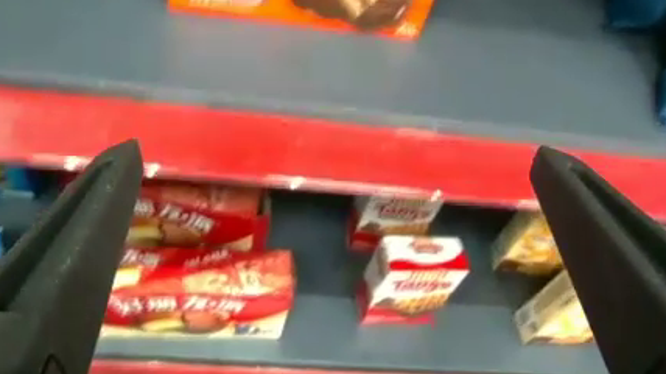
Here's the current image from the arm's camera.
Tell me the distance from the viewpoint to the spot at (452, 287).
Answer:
62.9cm.
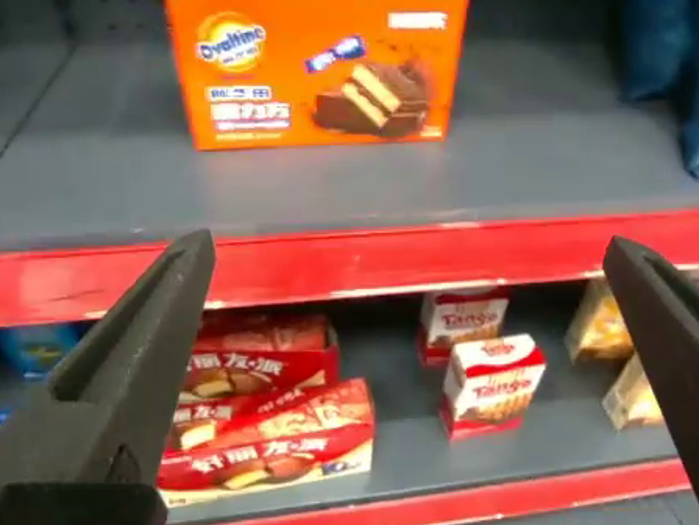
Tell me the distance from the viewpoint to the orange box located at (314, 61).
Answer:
32.8cm.
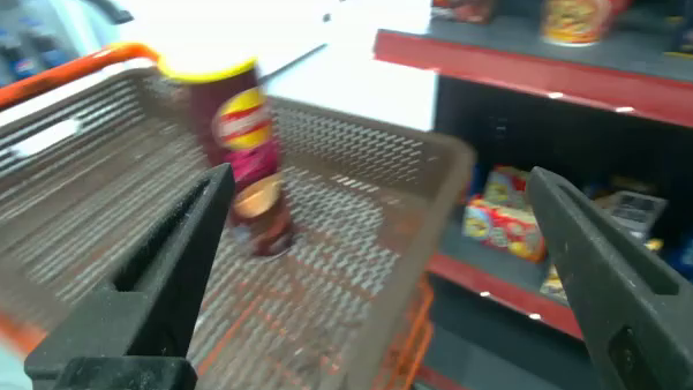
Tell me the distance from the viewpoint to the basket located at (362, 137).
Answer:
44.9cm.
